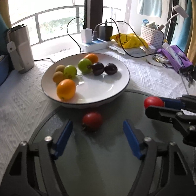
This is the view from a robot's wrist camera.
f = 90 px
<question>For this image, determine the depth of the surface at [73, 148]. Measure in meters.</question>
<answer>0.11 m from the camera.</answer>
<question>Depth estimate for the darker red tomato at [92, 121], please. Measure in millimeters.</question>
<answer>Close to 110 mm.</answer>
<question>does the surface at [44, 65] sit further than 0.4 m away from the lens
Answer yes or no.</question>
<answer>No</answer>
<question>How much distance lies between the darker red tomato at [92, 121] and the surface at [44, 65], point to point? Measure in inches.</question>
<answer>Around 10 in, point to point.</answer>
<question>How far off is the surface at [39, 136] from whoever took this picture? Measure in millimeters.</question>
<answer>Approximately 113 mm.</answer>
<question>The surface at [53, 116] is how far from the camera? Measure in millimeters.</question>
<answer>It's about 138 mm away.</answer>
